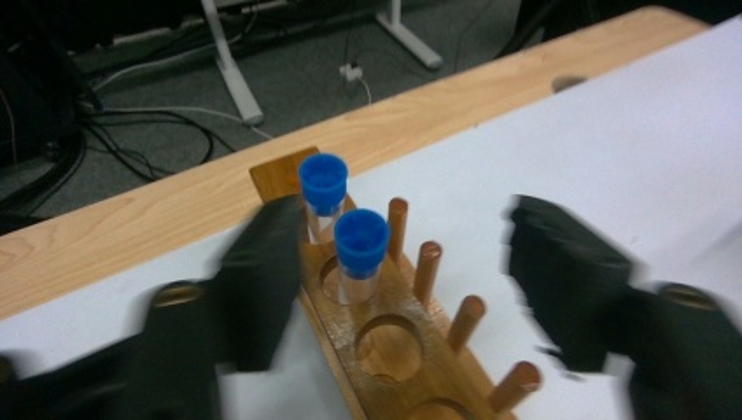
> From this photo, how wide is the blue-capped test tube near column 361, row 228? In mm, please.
A grasp on the blue-capped test tube near column 361, row 228 requires a jaw opening of about 13 millimetres.
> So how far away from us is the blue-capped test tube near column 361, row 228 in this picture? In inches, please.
Seen from the camera, the blue-capped test tube near column 361, row 228 lies at a depth of 4.4 inches.
